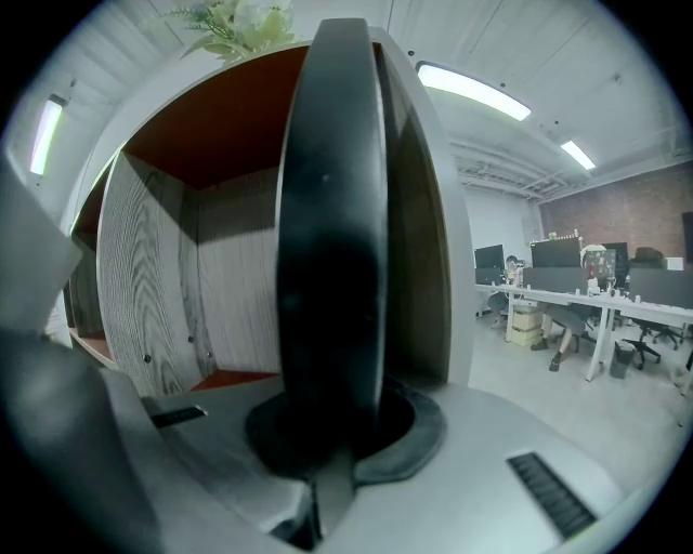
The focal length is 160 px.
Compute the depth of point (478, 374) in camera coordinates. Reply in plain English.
126.6 centimetres, roughly.

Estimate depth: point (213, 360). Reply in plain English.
17.8 centimetres or so.

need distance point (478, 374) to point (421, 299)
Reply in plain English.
Around 200.1 centimetres, point to point.

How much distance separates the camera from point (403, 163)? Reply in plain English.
Roughly 7.7 centimetres.

